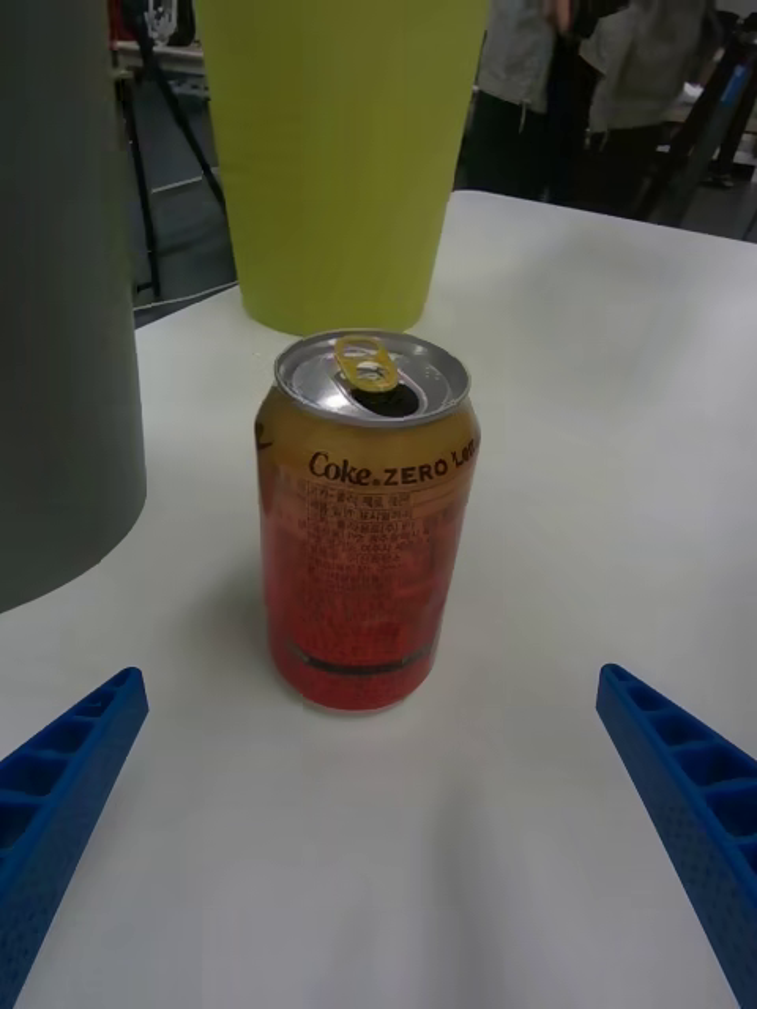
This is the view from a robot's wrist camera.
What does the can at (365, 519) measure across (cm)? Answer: 6.2 centimeters
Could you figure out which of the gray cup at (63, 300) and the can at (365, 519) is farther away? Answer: The gray cup
